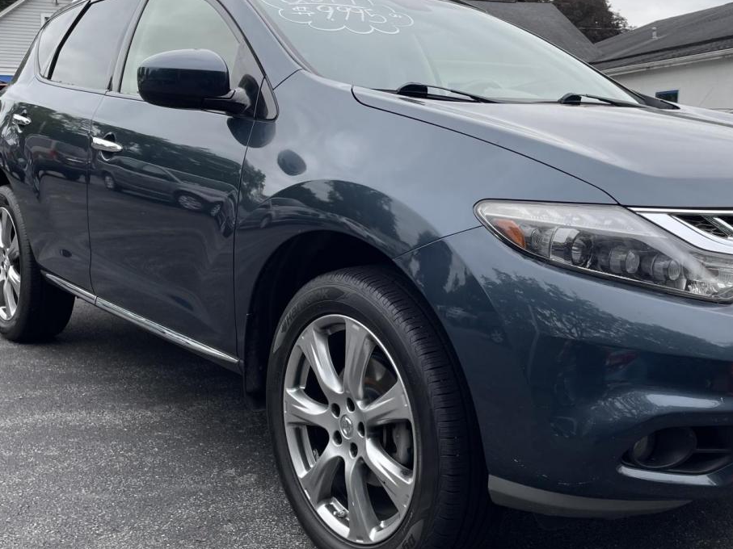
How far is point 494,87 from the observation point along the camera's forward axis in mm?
3194

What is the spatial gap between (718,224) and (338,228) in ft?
3.04

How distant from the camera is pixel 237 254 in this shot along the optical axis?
2823mm

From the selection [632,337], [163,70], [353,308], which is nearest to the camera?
[632,337]

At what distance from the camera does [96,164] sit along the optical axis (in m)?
3.67

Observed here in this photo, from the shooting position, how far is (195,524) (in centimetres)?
285

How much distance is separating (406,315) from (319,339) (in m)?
0.37

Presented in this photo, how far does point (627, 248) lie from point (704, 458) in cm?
49

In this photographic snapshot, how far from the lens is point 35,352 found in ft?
15.9

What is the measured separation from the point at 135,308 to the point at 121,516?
2.90ft

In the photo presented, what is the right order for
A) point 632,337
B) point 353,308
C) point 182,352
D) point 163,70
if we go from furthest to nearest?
1. point 182,352
2. point 163,70
3. point 353,308
4. point 632,337

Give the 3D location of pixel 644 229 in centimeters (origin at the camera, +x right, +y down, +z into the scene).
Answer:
(59, -10, 200)

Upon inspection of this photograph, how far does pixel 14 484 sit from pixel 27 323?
1.76 m

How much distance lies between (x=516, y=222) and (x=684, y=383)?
1.61 feet

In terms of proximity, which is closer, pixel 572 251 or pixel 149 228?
pixel 572 251

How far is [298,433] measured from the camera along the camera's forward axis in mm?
2672

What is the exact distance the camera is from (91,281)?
3.88m

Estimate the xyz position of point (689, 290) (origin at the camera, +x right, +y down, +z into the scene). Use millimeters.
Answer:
(675, 33, 1967)

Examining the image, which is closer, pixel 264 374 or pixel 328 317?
pixel 328 317

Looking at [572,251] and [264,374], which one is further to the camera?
[264,374]

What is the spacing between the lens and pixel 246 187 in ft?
9.14

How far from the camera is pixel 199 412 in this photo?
3906mm

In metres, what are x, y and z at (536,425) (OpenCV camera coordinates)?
(0.36, 0.32, 2.04)
